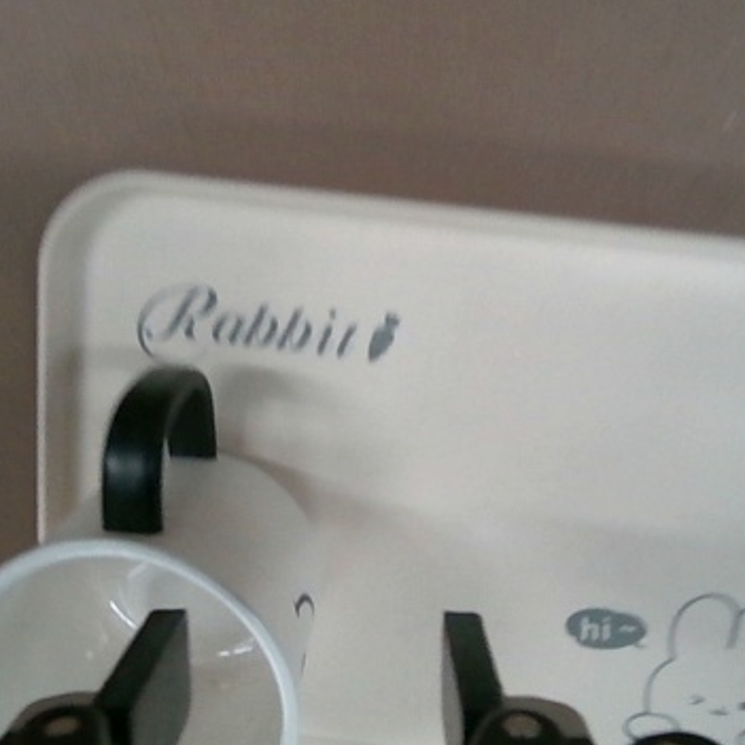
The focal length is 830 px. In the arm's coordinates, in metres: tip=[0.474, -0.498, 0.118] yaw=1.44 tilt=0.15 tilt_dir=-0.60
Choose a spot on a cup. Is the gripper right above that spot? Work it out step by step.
Cup: pixel (234, 512)
Where the gripper would land: (357, 474)
Gap right in the picture ≈ -0.034 m
Gap up in the picture ≈ 0.002 m
Picture right, in the arm's axes = (cos(yaw), sin(yaw)) = (cos(1.44), sin(1.44)) = (0.130, 0.991)
Picture up, in the arm's axes = (-sin(yaw), cos(yaw)) = (-0.991, 0.130)
Move = gap right × picture right + gap up × picture up = -0.034 × (0.130, 0.991) + 0.002 × (-0.991, 0.130) = (-0.006, -0.033) m
Target = tip + move = (0.474, -0.498) + (-0.006, -0.033) = (0.468, -0.531) m
Distance to move = √((-0.006)² + (-0.033)²) = 0.034 m
Lined up (within 0.02 m)? 0.034 ≥ 0.02, so no
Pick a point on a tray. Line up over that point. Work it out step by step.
Tray: pixel (699, 406)
Where the gripper would land: (357, 474)
Gap right in the picture ≈ 0.113 m
Gap up in the picture ≈ 0.024 m
Picture right, in the arm's axes = (cos(yaw), sin(yaw)) = (cos(1.44), sin(1.44)) = (0.130, 0.991)
Picture up, in the arm's axes = (-sin(yaw), cos(yaw)) = (-0.991, 0.130)
Move = gap right × picture right + gap up × picture up = 0.113 × (0.130, 0.991) + 0.024 × (-0.991, 0.130) = (-0.009, 0.115) m
Target = tip + move = (0.474, -0.498) + (-0.009, 0.115) = (0.465, -0.383) m
Distance to move = √((-0.009)² + 0.115²) = 0.115 m
Lined up to begin with (within 0.02 m)? 0.115 ≥ 0.02, so no
